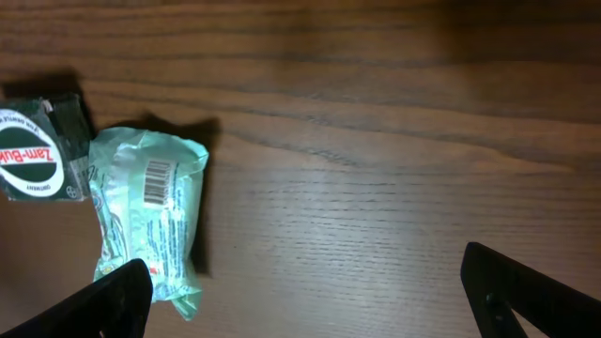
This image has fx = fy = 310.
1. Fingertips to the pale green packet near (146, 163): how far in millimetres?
115 millimetres
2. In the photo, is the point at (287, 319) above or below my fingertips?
below
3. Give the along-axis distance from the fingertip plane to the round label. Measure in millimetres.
94 millimetres
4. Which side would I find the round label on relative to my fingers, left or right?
left
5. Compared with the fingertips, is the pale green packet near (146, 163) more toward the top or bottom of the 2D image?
top
